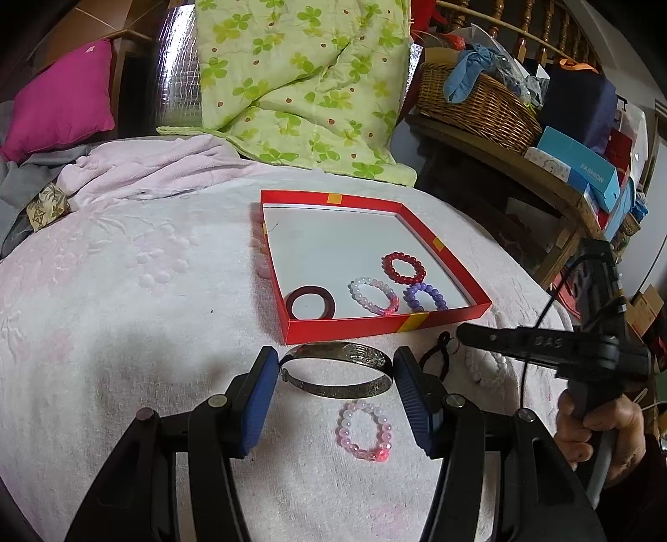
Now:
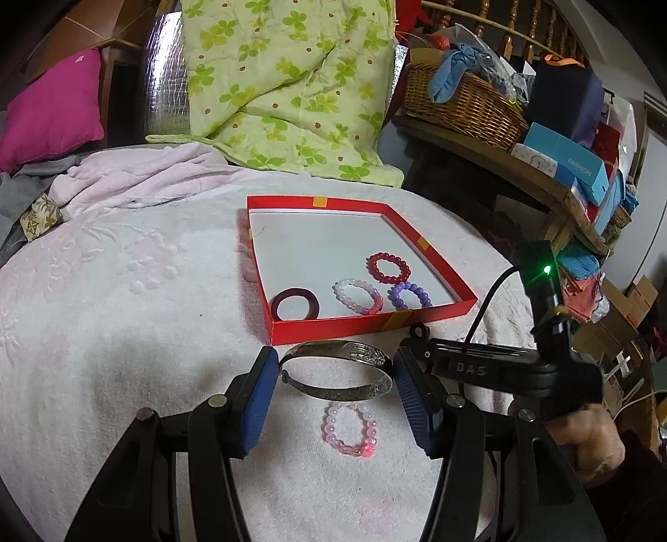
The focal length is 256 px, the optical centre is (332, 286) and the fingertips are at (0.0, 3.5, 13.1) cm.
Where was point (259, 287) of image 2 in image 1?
[274, 284]
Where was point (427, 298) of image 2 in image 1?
[443, 300]
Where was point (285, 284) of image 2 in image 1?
[300, 281]
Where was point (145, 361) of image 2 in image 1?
[152, 357]
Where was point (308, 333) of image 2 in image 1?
[324, 333]
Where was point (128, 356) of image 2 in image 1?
[135, 352]
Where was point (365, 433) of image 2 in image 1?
[380, 437]
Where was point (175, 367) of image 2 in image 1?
[183, 365]
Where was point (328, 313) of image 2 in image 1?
[344, 313]
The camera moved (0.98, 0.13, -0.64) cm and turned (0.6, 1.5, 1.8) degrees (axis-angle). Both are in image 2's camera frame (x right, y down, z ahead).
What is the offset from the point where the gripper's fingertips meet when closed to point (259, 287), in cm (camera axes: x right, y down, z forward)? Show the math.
In image 1: (274, 284)
Lens distortion: small
With the camera's turn undone = (274, 284) rotated by (-0.6, -1.5, -1.8) degrees = (267, 289)
Shift in x = 267 − 259 = 8 px, too small to triangulate
Estimated depth ≈ 24.0 cm
Right of the camera ≈ -7.0 cm
Down from the camera ≈ 0.1 cm
From the fingertips = (right, down, depth) − fingertips = (-7.0, 0.1, 24.0) − (0.0, 3.5, 13.1) = (-7.0, -3.4, 10.9) cm
Between the fingers? no
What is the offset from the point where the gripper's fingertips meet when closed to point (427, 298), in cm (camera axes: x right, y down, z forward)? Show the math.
In image 1: (443, 300)
Lens distortion: small
With the camera's turn undone = (443, 300) rotated by (-0.6, -1.5, -1.8) degrees = (436, 299)
Shift in x = 436 − 427 = 9 px, too small to triangulate
Estimated depth ≈ 30.2 cm
Right of the camera ≈ 11.8 cm
Down from the camera ≈ 1.5 cm
From the fingertips = (right, down, depth) − fingertips = (11.8, 1.5, 30.2) − (0.0, 3.5, 13.1) = (11.8, -2.0, 17.1) cm
Between the fingers? no
